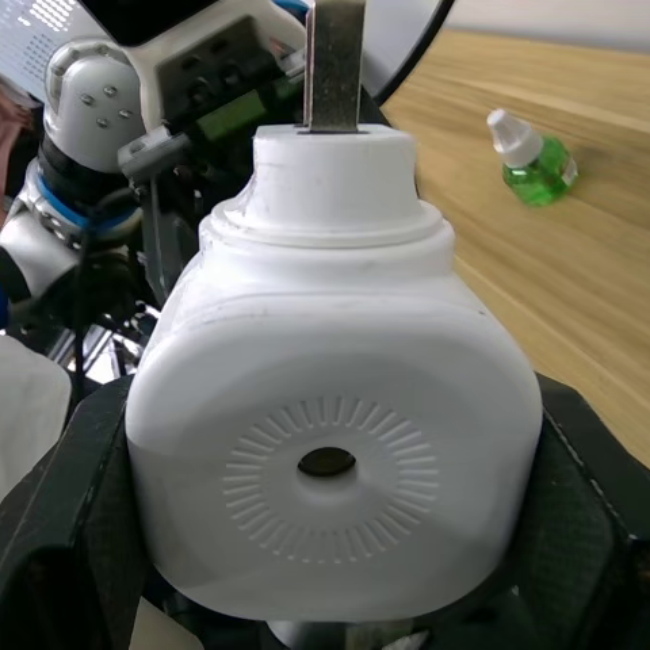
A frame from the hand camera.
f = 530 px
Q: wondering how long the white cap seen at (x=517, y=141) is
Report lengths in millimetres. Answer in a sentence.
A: The real-world length of the white cap seen at (x=517, y=141) comes to approximately 45 millimetres.
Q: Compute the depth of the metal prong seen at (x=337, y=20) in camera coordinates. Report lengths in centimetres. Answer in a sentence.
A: The depth of the metal prong seen at (x=337, y=20) is 6.7 centimetres.
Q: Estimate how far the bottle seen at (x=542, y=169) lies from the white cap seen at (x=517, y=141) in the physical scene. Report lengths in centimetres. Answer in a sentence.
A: The Euclidean distance from the white cap seen at (x=517, y=141) to the bottle seen at (x=542, y=169) measures 3.3 centimetres.
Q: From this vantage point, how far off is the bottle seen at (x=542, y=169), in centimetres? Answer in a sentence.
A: In camera coordinates, the bottle seen at (x=542, y=169) has a depth of 36.4 centimetres.
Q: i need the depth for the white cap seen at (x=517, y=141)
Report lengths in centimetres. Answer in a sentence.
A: Relative to the camera, the white cap seen at (x=517, y=141) sits at a depth of 34.8 centimetres.
